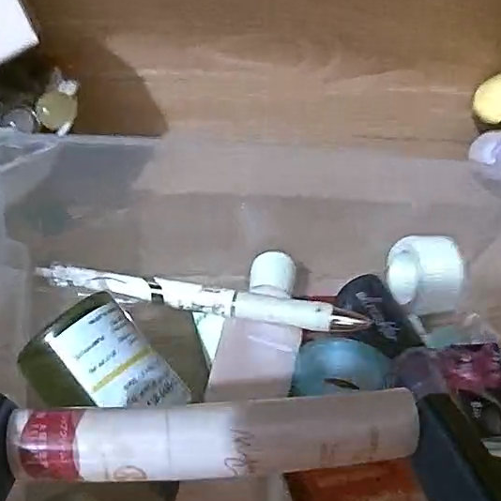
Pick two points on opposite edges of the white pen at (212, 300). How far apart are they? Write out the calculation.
Actual size ≈ 14.8 cm
Edge pixels: (37, 274), (370, 324)
Size in the image = √((370 - 37)² + (324 - 274)²) = 337 px
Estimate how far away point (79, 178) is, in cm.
22.7
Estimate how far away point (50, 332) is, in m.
0.173
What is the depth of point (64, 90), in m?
0.266
